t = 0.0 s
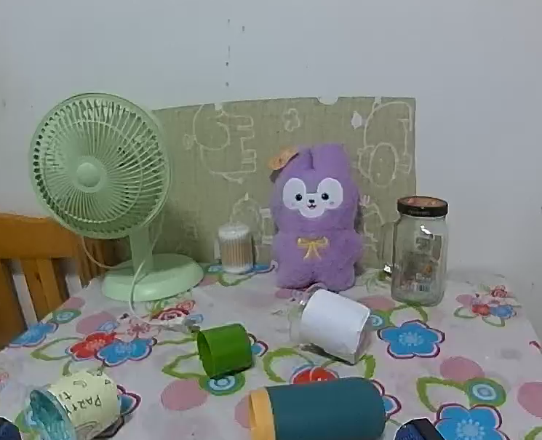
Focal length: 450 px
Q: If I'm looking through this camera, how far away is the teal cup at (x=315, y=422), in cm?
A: about 32.0 centimetres
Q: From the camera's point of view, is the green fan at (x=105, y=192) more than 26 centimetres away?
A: yes
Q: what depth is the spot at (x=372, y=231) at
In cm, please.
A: about 73.3 centimetres
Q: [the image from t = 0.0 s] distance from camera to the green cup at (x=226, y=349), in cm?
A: about 44.8 centimetres
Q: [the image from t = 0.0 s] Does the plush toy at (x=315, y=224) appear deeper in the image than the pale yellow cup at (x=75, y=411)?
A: yes
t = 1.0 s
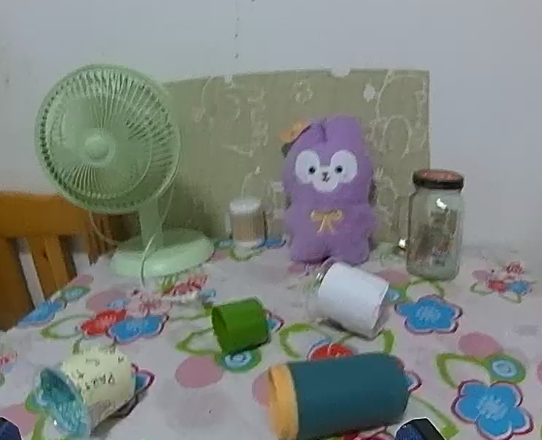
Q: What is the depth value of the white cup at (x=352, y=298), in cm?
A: about 45.6 centimetres
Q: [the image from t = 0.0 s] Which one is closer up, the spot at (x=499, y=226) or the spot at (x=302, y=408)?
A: the spot at (x=302, y=408)
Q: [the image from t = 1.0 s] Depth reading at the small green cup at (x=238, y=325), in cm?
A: about 44.1 centimetres
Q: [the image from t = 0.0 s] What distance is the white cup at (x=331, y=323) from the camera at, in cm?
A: about 46.5 centimetres
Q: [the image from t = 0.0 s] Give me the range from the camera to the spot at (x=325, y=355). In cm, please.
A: about 49.1 centimetres
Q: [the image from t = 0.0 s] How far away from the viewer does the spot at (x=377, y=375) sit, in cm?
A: about 44.7 centimetres
